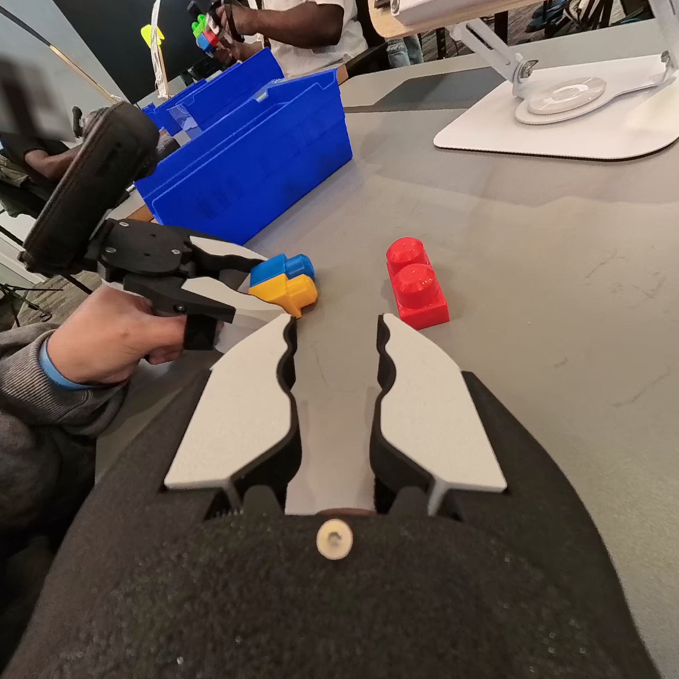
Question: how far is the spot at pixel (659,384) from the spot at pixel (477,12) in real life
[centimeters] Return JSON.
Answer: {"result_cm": 29.1}

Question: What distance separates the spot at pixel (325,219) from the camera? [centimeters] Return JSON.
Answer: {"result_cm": 35.8}

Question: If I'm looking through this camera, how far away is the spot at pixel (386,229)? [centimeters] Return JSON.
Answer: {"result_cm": 29.6}

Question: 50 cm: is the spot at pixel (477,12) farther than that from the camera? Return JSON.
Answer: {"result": false}

